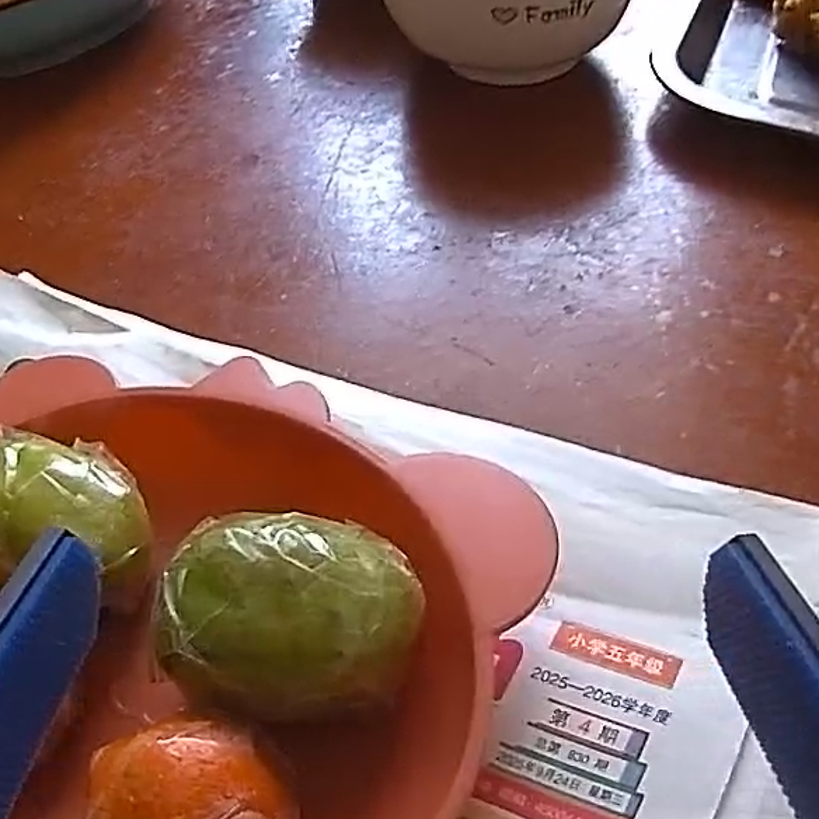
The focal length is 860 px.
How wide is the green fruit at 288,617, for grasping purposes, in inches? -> roughly 2.0 inches
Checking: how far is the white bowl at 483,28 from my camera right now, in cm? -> roughly 31.0 centimeters
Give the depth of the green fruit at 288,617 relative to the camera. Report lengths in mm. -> roughly 154 millimeters
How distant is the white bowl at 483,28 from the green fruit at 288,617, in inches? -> roughly 9.2 inches
